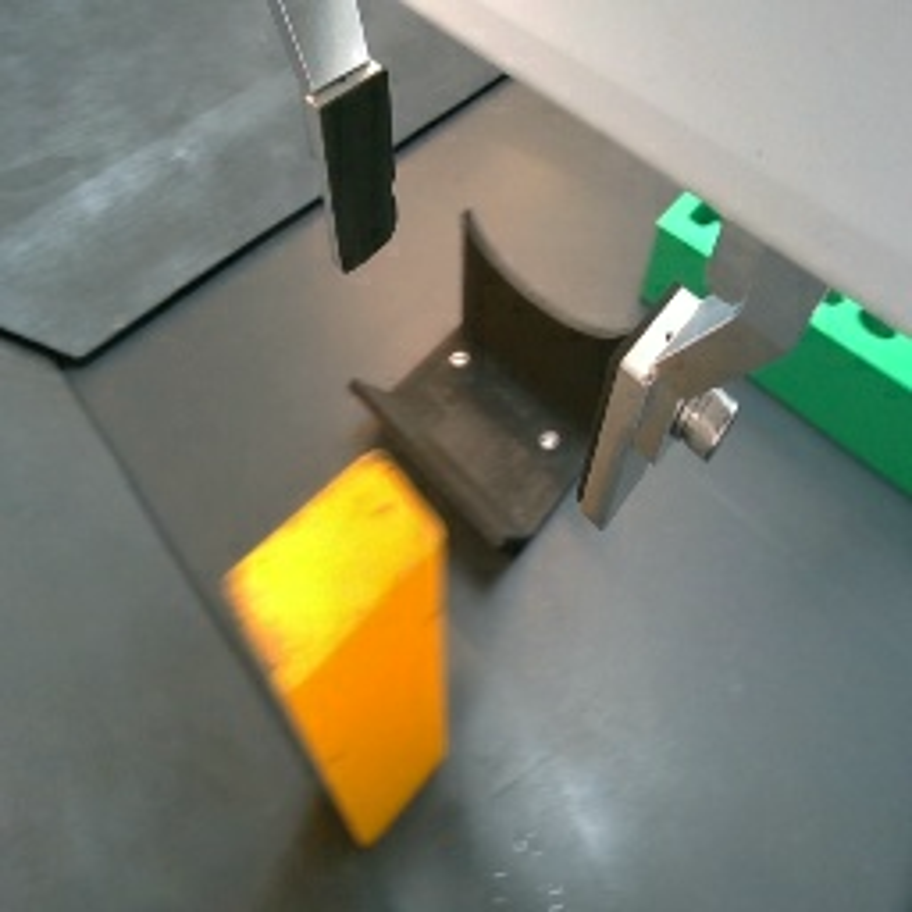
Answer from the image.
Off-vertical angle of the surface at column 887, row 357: 89 degrees
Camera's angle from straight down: 37 degrees
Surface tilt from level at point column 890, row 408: 89 degrees
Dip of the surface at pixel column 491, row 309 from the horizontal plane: 87 degrees
